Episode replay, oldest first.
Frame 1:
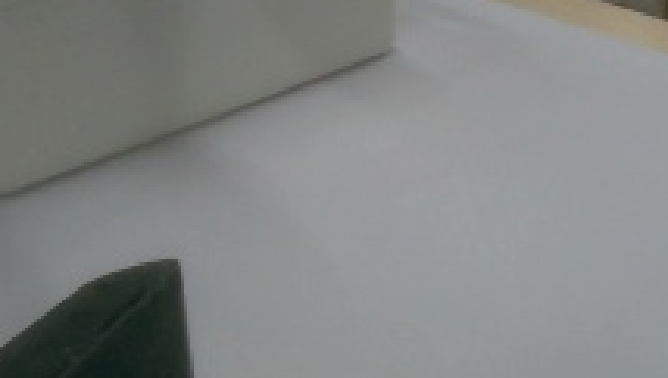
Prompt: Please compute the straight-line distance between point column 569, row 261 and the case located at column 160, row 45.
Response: 9.2 inches

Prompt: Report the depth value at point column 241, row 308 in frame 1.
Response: 10.9 inches

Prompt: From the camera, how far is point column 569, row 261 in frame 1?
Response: 10.7 inches

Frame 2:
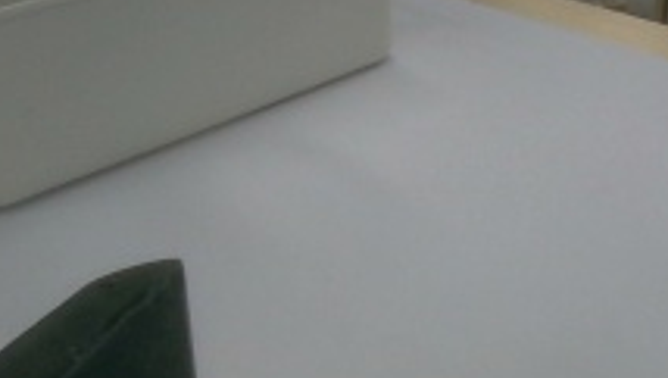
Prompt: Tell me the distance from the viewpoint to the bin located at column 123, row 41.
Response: 14.0 inches

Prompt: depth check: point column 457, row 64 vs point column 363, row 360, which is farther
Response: point column 457, row 64

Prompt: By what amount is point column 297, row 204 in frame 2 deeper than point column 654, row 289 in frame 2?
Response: 3.3 inches

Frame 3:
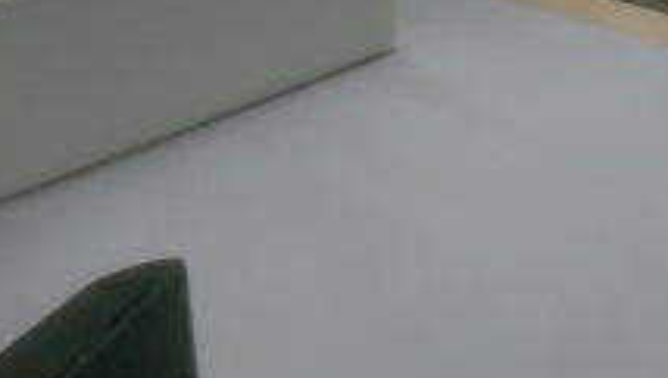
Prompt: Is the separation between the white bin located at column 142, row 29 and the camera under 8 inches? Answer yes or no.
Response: no

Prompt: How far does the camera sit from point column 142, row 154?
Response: 15.2 inches

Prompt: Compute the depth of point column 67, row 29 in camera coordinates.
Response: 13.4 inches

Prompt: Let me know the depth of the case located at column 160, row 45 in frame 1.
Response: 14.5 inches

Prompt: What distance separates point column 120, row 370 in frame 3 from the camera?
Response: 2.9 inches

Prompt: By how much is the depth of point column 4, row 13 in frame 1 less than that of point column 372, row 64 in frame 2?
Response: 5.1 inches

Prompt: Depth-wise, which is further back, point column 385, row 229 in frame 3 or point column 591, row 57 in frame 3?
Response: point column 591, row 57 in frame 3

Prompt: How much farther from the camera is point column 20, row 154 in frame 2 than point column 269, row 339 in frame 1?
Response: 3.7 inches

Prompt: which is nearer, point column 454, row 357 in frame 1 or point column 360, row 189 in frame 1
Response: point column 454, row 357 in frame 1

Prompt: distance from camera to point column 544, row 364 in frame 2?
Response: 9.1 inches

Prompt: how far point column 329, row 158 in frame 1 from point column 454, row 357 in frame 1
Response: 6.0 inches

